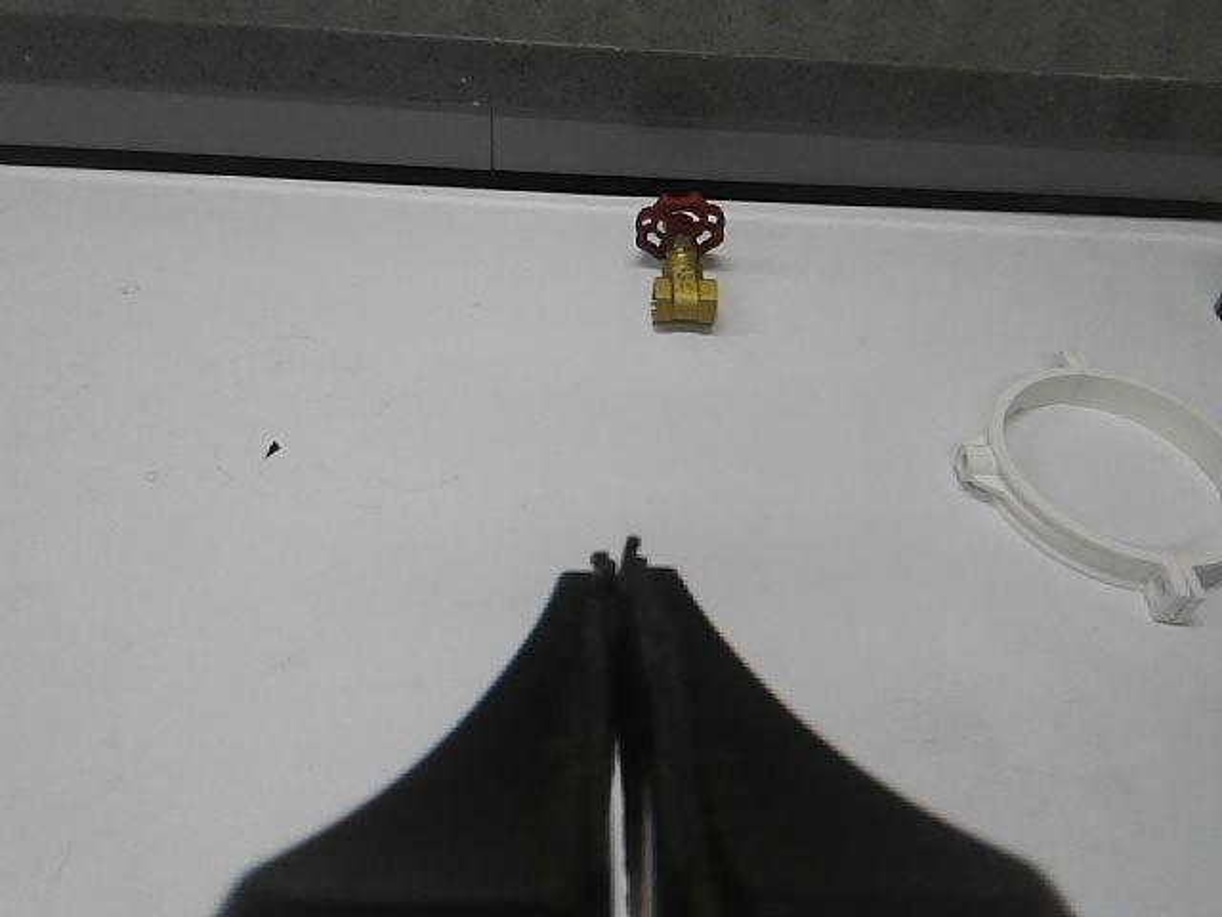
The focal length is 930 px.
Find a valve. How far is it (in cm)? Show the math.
Position in the image: (680, 228)
Edge pixels: (680, 195), (680, 321)
Apparent span = 321 - 195 = 126 px
Real span ≈ 7.3 cm
Depth = focal length * real span / apparent span = 930 * 7.3 / 126 = 53.9 cm
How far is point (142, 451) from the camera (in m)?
0.429
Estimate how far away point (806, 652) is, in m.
0.375
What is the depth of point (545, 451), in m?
0.443
